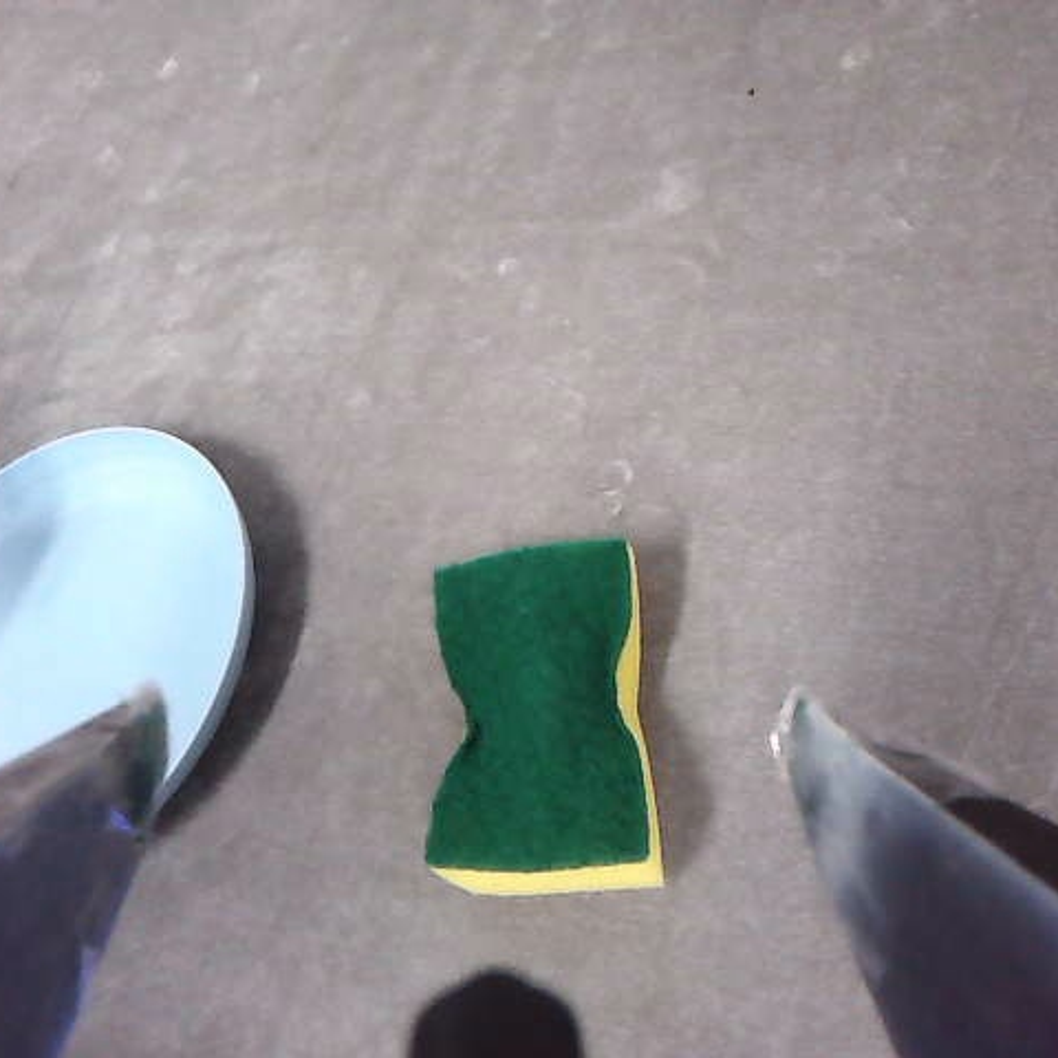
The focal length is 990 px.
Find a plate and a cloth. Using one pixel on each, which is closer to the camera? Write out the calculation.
Plate: pixel (45, 627), depth ≈ 42.7 cm
Cloth: pixel (541, 708), depth ≈ 29.3 cm
Compare the depths: 29.3 < 42.7
Answer: cloth
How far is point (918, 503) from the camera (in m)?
0.310
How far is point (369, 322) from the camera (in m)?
0.446
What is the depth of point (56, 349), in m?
0.531
